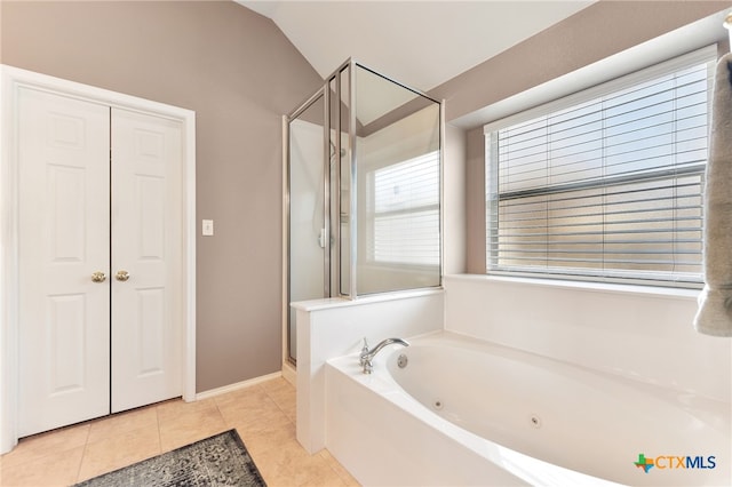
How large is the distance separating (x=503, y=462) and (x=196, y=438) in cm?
160

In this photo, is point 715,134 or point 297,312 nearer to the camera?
point 715,134

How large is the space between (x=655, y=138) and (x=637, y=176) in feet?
0.61

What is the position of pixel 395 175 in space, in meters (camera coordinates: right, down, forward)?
(0.21, -0.48, 2.12)

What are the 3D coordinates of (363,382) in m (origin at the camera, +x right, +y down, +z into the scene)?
(-0.01, 0.61, 1.31)

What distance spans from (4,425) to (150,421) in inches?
24.4

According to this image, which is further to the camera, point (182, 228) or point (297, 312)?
point (182, 228)

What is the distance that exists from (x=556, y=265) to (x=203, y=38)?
2826mm

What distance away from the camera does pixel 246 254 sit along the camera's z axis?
7.48 feet

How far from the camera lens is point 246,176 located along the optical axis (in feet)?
7.46

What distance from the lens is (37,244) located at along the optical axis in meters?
1.63

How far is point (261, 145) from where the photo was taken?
7.71 feet

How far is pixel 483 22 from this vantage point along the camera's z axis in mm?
1687

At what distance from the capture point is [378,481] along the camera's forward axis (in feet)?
3.94

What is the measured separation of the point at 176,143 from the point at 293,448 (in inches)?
80.2

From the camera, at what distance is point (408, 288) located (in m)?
2.02

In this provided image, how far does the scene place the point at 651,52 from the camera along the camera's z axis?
134cm

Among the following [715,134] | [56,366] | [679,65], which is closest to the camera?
[715,134]

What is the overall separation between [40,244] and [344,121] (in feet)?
6.03

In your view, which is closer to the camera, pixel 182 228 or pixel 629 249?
pixel 629 249

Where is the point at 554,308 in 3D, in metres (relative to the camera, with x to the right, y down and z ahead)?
(1.01, 0.35, 1.60)

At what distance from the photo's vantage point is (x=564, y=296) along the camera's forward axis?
1.57 m

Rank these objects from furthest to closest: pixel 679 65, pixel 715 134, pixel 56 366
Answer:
1. pixel 56 366
2. pixel 679 65
3. pixel 715 134
